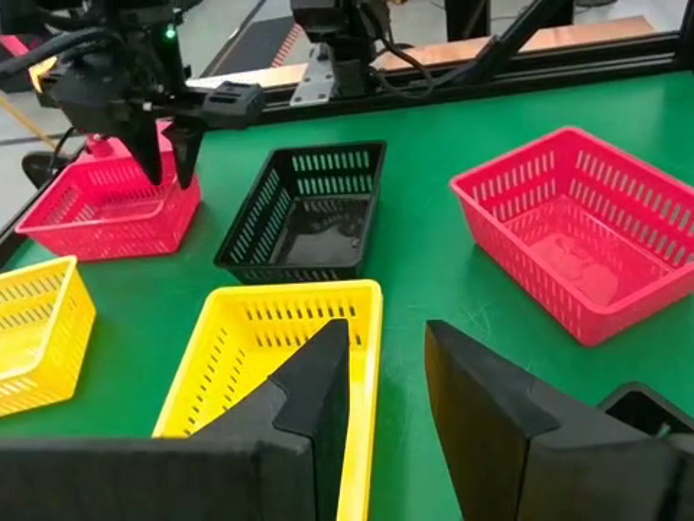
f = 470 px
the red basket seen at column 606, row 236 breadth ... 15.4 centimetres
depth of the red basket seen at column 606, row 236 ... 35.4 centimetres
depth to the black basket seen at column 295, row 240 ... 42.7 centimetres
